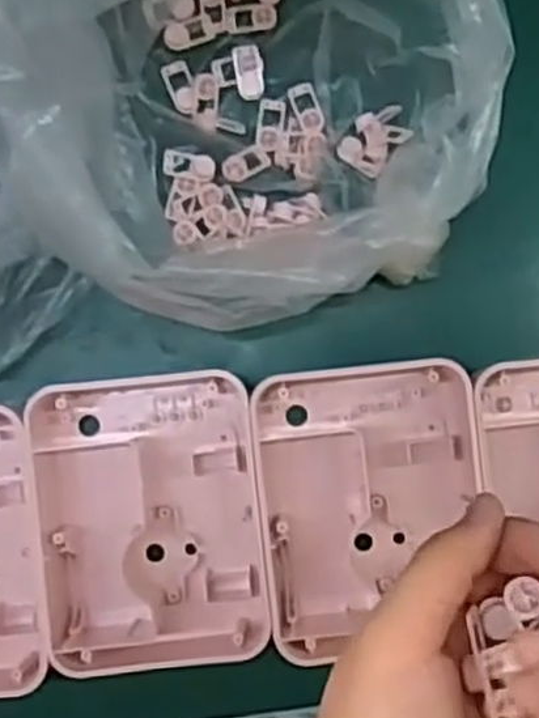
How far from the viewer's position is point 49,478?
17.02 inches

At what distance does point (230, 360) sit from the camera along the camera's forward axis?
0.450 metres

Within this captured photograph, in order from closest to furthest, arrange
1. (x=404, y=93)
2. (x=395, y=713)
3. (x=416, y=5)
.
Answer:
(x=395, y=713)
(x=416, y=5)
(x=404, y=93)

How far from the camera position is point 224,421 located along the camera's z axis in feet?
1.438

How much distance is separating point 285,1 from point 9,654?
1.090ft

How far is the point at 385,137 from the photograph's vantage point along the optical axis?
0.426 metres

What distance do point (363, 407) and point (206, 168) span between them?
0.136 meters

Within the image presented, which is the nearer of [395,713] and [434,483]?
[395,713]

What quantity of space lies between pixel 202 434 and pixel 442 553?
0.207 m

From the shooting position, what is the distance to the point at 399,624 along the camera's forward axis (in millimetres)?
234

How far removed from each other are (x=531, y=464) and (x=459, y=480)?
3.6cm

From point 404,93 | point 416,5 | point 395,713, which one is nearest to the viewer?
point 395,713

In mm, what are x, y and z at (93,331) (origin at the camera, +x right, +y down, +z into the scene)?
(-84, -13, 448)

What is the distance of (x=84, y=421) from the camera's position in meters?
0.443

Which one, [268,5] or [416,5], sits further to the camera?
[268,5]

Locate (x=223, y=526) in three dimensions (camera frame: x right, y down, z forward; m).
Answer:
(-0.022, 0.079, 0.437)

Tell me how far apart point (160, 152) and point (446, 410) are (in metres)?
0.181

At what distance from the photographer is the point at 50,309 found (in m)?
0.437

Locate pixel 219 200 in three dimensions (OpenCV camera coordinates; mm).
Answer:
(-23, -75, 437)

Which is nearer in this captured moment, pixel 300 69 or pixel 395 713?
pixel 395 713

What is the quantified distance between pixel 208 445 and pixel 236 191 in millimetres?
120

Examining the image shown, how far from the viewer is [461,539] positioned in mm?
250

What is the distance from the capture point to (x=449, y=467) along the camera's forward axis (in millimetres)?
429
